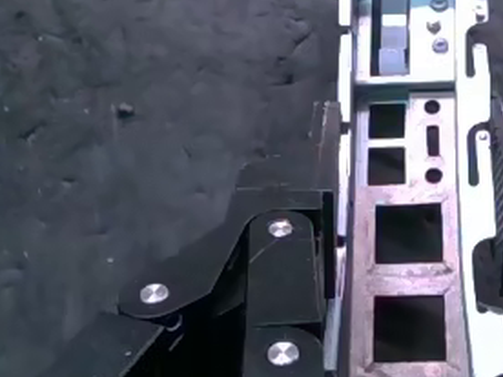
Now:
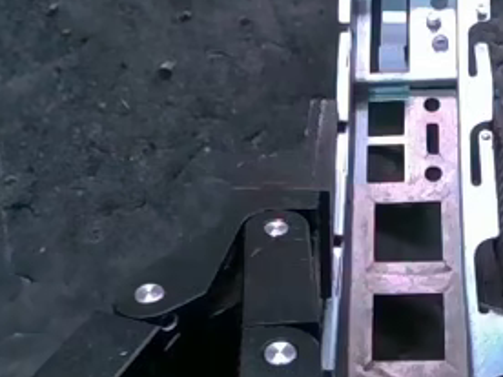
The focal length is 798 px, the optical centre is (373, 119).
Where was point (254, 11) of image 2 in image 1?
[29, 3]
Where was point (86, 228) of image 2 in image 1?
out of view
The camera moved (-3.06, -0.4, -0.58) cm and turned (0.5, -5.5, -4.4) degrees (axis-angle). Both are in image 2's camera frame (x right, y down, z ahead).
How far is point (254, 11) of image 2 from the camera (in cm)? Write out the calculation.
In image 1: (29, 3)
Lens distortion: small
With the camera's turn undone = (29, 3) rotated by (-0.5, 5.5, 4.4) degrees = (126, -8)
Shift in x = 126 - 254 = -128 px
Pixels from centre = 126 - 373 = -247 px
Depth = (focal length * move right - pixels from centre * move ahead) / shift = (798 * (-3.06) - (-247) * (-0.58)) / (-128) = (-2441.88 - 143.26) / (-128) = -2585.14 / (-128) = 20.2 cm
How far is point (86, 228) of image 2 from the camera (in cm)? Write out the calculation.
In image 1: out of view, so can't triangulate
Depth ~ 16.6 cm
